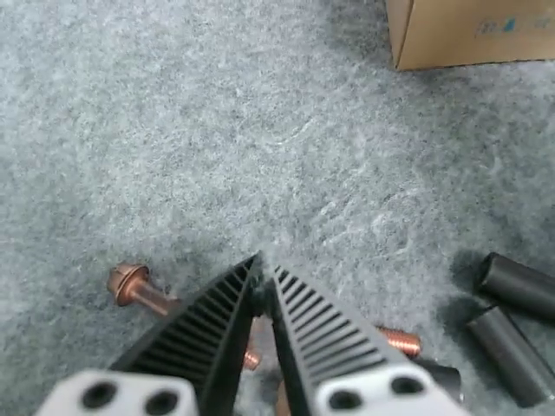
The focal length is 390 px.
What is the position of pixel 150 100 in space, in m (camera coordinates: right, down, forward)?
(-0.070, -0.060, 0.218)

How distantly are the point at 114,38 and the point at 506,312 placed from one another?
253 millimetres

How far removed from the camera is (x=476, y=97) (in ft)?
0.632

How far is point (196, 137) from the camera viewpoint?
8.09 inches

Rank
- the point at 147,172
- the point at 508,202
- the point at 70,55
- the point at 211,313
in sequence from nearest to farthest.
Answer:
the point at 211,313
the point at 508,202
the point at 147,172
the point at 70,55

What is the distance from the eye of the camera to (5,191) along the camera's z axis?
0.688 ft

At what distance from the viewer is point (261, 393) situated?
0.159 meters

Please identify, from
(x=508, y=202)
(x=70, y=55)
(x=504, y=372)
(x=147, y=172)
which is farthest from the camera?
(x=70, y=55)

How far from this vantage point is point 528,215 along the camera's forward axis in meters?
0.169

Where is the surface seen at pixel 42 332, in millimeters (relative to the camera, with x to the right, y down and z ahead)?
(-108, 57, 180)

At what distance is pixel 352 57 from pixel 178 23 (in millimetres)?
108

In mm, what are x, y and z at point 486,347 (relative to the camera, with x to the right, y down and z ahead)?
(78, 51, 145)

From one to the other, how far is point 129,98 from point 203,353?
174mm

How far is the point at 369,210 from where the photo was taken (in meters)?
0.179

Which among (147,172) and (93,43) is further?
(93,43)

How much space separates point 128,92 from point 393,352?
0.200m

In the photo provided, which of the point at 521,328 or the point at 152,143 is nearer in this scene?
the point at 521,328

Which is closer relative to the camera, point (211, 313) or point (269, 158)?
point (211, 313)

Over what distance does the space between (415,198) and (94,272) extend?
15.4cm

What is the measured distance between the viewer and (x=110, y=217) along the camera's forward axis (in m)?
0.195

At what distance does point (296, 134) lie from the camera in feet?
0.651

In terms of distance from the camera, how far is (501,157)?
0.180 m

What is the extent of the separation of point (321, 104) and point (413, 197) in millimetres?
67
